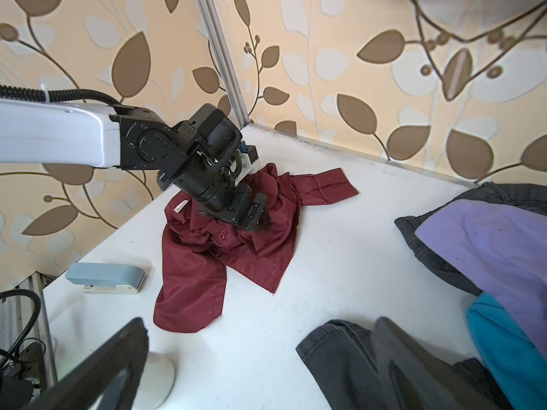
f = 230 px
the cloth near 195,280 z-depth (millimeters) = 406
the spot at 474,298 to the spot at 466,63 straight line (millimeters) = 328
the spot at 113,197 depth (from camera) (millimeters) = 640
the spot at 396,364 depth (from camera) (millimeters) = 76
more remote of the spot at 361,90 and the spot at 466,63 = spot at 361,90
distance from camera to the spot at 474,298 (millimeters) = 334
the spot at 160,364 depth (from camera) (millimeters) = 326
